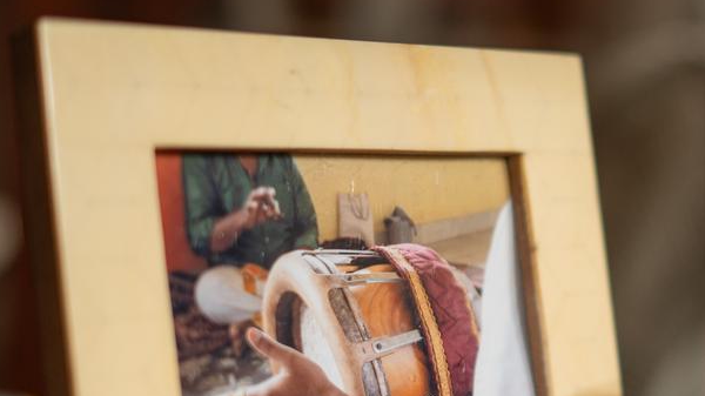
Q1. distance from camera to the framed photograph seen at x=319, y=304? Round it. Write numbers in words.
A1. Twenty-three inches.

